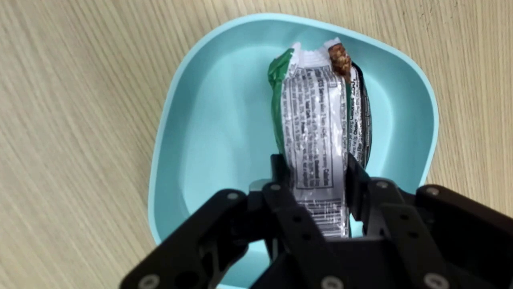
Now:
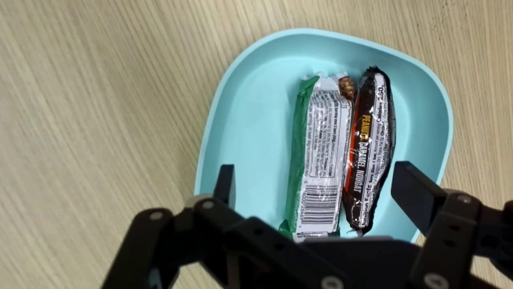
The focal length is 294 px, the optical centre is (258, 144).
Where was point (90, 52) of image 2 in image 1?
[30, 36]
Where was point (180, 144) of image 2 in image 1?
[138, 141]
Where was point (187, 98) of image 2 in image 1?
[144, 90]
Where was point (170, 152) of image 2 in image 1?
[127, 150]
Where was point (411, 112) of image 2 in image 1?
[394, 108]
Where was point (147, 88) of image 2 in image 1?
[98, 78]
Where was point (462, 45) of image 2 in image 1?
[451, 36]
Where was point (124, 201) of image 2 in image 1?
[75, 204]
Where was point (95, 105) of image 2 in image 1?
[39, 97]
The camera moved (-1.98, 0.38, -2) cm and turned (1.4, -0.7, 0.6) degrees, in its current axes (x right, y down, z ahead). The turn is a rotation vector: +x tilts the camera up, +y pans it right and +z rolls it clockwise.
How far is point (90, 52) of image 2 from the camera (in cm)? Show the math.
In image 1: (30, 36)
Lens distortion: small
Without the rotation = (30, 36) rotated by (-1.4, 0.7, -0.6) degrees = (37, 47)
Parallax in x = 37 − 90 = -53 px
Pixels from centre = 37 − 258 = -221 px
Depth = (focal length × move right − pixels from centre × move ahead) / parallax = (294 × (-1.98) − (-221) × (-2)) / (-53) = (-582.12 − 442) / (-53) = -1024.12 / (-53) = 19.3 cm
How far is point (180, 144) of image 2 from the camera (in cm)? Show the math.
In image 1: (138, 141)
Lens distortion: small
Without the rotation = (138, 141) rotated by (-1.4, 0.7, -0.6) degrees = (142, 149)
Parallax in x = 142 − 180 = -38 px
Pixels from centre = 142 − 258 = -116 px
Depth = (focal length × move right − pixels from centre × move ahead) / parallax = (294 × (-1.98) − (-116) × (-2)) / (-38) = (-582.12 − 232) / (-38) = -814.12 / (-38) = 21.4 cm
